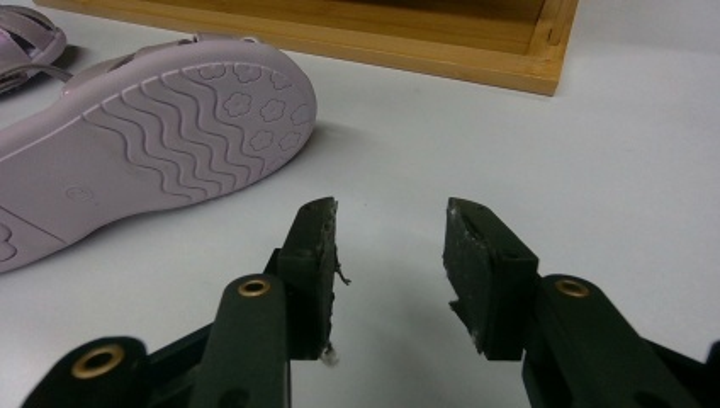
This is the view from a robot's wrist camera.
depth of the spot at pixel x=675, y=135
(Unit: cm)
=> It's 17.4 cm away.
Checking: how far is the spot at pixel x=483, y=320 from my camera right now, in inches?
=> About 3.0 in.
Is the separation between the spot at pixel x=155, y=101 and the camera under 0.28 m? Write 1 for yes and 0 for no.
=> 1
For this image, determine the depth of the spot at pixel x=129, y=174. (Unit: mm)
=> Somewhere near 148 mm.
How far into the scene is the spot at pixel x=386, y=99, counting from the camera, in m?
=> 0.212 m, roughly.
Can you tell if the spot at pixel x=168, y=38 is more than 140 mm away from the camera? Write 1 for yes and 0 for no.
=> 1
